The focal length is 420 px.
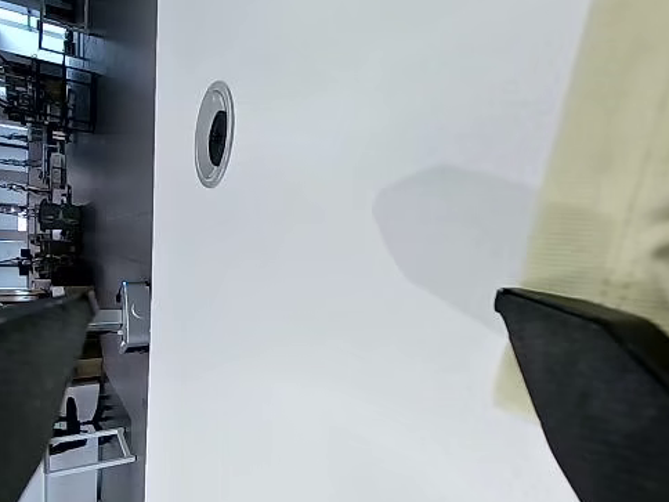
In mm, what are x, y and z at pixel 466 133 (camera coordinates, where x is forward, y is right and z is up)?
(117, 35, 31)

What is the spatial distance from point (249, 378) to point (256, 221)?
0.085 metres

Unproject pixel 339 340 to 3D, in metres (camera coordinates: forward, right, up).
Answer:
(0.161, 0.002, -0.035)

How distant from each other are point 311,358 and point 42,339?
115 mm

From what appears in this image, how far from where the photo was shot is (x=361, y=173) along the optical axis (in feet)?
0.501

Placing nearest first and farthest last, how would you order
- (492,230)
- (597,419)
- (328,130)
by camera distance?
(597,419)
(492,230)
(328,130)

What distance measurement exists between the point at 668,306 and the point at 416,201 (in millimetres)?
69

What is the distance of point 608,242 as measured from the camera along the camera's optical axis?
87 millimetres

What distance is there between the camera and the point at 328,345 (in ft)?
0.546

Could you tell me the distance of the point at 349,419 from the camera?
0.505 feet

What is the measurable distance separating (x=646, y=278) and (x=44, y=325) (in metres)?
0.113

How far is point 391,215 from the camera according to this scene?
0.139m

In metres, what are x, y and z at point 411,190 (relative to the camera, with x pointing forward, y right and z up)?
(0.132, 0.024, 0.019)

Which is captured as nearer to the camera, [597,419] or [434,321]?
[597,419]

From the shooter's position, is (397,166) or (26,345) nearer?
(26,345)

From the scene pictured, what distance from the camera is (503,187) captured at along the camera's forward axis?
107 mm

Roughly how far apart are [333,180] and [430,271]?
0.061m

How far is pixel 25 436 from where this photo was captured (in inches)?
2.68

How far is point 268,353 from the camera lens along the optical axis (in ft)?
0.677

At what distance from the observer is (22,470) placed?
6.7cm

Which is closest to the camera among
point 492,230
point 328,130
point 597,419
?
point 597,419

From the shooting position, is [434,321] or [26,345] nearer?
[26,345]
